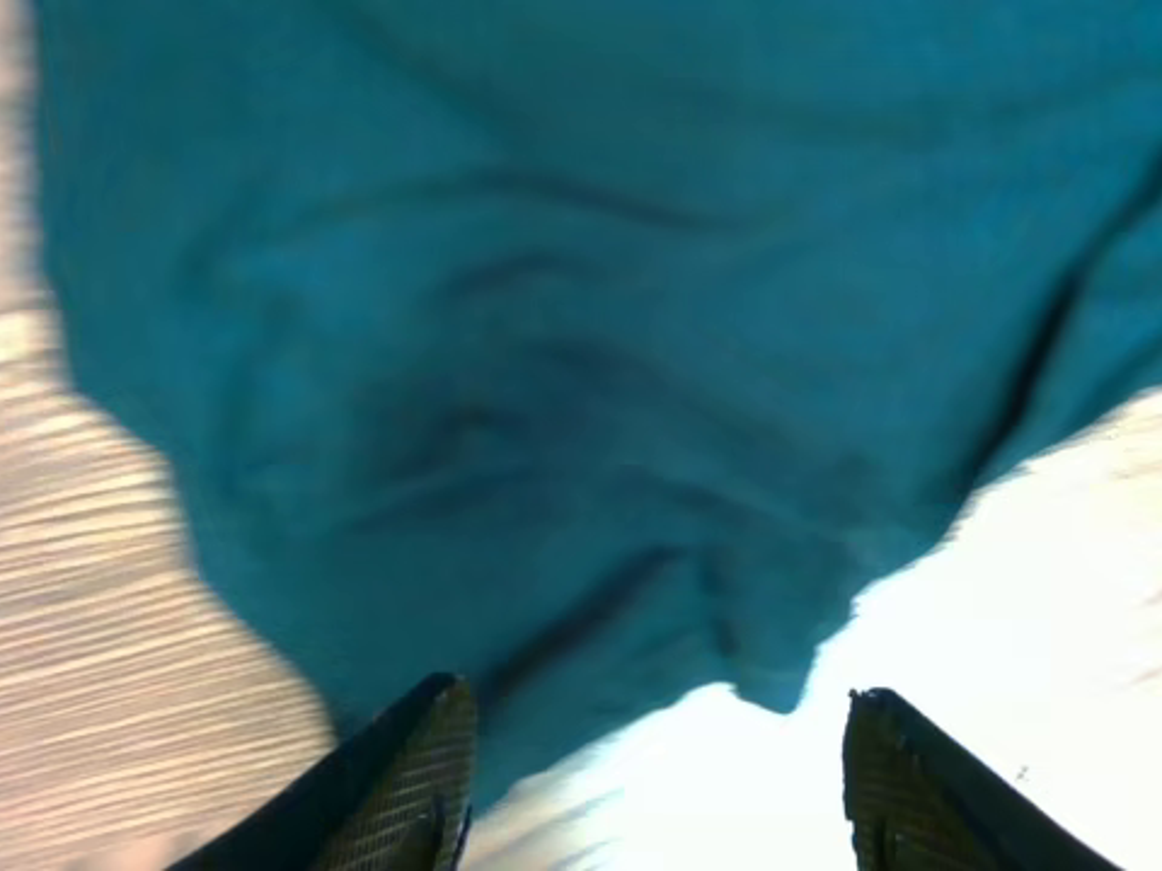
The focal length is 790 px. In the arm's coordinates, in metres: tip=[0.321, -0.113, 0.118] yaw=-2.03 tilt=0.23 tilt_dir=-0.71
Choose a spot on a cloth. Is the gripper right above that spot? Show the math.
Cloth: at (584, 298)
Spot straight below the gripper: (637, 450)
Offset right in the picture ≈ -0.014 m
Offset up in the picture ≈ 0.041 m
Picture right, in the arm's axes = (cos(yaw), sin(yaw)) = (cos(-2.03), sin(-2.03)) = (-0.443, -0.896)
Picture up, in the arm's axes = (-sin(yaw), cos(yaw)) = (0.896, -0.443)
Move = offset right * picture right + offset up * picture up = -0.014 * (-0.443, -0.896) + 0.041 * (0.896, -0.443) = (0.043, -0.006) m
Target = tip + move = (0.321, -0.113) + (0.043, -0.006) = (0.364, -0.119) m
Length of the move = sqrt(0.043^2 + (-0.006)^2) = 0.043 m
Lined up (within 0.02 m)? 0.043 >= 0.02, so no
